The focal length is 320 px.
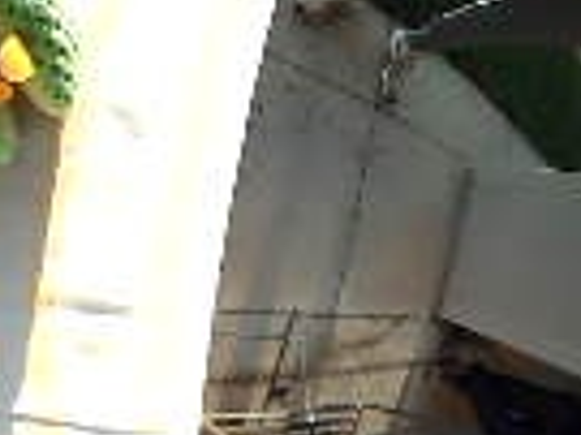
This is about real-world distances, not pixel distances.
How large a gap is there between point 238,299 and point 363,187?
0.616 meters

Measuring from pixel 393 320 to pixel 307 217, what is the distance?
672mm

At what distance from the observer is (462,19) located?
36.09 inches

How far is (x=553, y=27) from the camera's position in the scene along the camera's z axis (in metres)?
0.643

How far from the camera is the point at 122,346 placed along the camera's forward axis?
15.9 centimetres

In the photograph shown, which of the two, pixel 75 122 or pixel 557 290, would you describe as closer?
pixel 75 122

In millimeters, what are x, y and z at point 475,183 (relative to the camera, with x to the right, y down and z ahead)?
(960, -203, 1553)

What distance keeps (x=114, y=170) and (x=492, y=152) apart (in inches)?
78.79

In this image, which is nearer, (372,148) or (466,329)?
(372,148)

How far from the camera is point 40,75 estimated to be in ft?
0.340

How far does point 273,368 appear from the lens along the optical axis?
1.087 metres

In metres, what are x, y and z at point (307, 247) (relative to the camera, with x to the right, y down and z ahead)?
(0.058, 0.104, 1.113)

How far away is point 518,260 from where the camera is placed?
126.5cm

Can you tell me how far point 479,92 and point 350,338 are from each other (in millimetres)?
1463

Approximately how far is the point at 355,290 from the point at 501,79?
4.961ft

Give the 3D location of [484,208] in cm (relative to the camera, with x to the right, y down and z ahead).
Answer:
(96.9, -6.7, 148.1)

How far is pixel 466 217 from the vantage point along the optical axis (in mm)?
1553

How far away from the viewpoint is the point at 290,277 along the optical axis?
109.0 centimetres

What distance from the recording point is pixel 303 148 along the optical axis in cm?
107.4

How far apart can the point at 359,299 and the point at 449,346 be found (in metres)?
0.839

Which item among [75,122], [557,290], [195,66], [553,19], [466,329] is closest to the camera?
[75,122]

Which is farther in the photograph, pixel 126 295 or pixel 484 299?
pixel 484 299

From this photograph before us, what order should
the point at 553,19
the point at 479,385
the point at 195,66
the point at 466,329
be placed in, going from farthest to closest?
the point at 466,329
the point at 479,385
the point at 553,19
the point at 195,66
